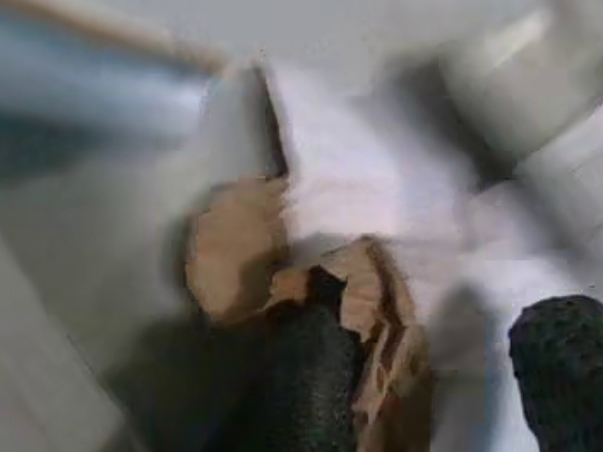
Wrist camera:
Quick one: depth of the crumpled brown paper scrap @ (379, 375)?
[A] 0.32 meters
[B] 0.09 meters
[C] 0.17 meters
[B]
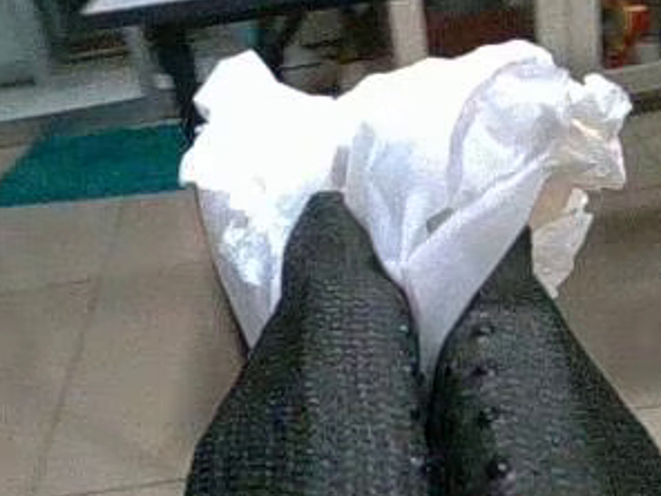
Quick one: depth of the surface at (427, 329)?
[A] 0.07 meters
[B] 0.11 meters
[A]
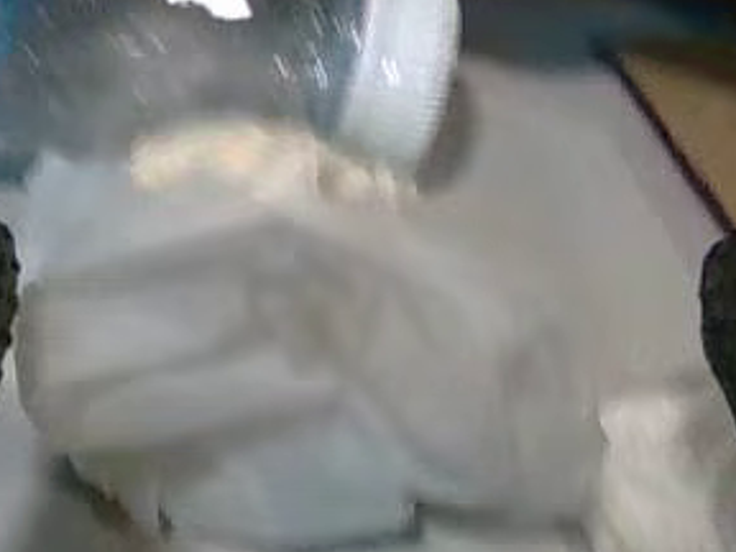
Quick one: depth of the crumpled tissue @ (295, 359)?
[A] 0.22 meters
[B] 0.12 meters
[B]
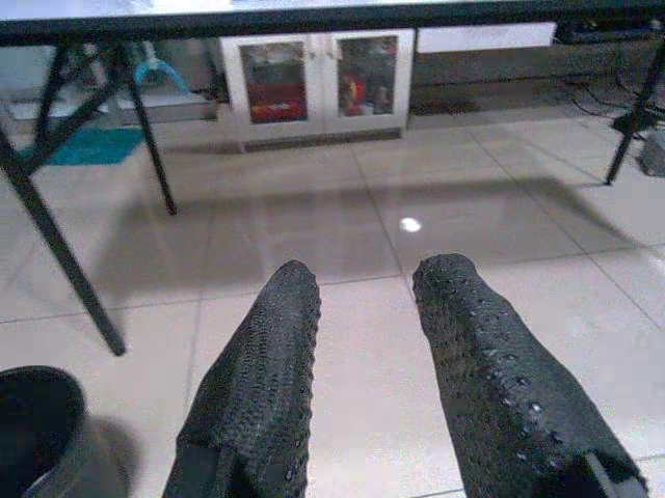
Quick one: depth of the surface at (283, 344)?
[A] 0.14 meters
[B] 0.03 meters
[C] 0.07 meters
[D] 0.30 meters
[C]
